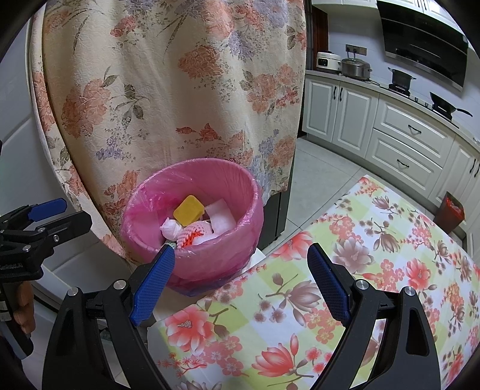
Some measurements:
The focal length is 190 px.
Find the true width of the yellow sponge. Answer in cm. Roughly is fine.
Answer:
approx. 7 centimetres
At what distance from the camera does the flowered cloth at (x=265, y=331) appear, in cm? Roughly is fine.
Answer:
approx. 20 centimetres
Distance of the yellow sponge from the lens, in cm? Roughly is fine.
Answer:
approx. 42 centimetres
